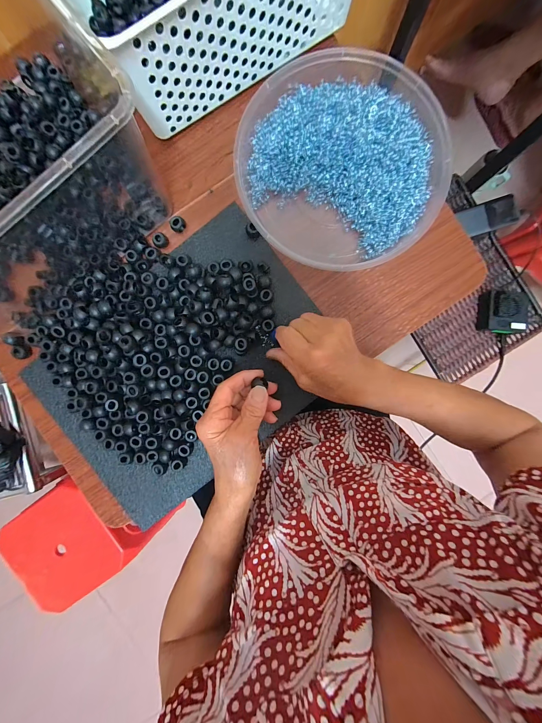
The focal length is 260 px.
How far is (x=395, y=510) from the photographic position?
23.1 cm

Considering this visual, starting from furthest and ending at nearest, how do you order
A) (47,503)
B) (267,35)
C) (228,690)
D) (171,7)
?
(47,503), (267,35), (171,7), (228,690)

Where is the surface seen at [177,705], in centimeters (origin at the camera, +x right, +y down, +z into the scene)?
(-7.4, 27.2, 20.3)

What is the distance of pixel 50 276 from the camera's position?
1.024 feet

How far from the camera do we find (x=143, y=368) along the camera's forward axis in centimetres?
28.9

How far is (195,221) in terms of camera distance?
12.60 inches

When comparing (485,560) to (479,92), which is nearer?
(485,560)

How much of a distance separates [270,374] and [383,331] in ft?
0.498

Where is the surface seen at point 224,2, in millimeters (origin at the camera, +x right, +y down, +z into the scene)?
(-40, -313, 224)

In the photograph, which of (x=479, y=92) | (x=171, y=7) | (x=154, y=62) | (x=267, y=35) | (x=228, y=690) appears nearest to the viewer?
(x=228, y=690)

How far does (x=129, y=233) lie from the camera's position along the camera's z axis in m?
0.302

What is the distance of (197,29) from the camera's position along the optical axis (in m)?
0.229

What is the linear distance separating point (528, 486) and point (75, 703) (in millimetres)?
2283

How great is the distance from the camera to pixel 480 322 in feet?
1.713

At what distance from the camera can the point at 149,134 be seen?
1.032ft

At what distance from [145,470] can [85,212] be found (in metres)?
0.316

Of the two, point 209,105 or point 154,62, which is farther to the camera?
point 209,105

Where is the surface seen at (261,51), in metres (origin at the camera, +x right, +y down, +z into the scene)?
(-0.010, -0.338, 0.279)

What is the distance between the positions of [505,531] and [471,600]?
63mm

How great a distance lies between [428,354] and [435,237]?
0.281 meters

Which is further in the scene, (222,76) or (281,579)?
(222,76)

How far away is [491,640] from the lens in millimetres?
129

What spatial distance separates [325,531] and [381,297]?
26.9 centimetres
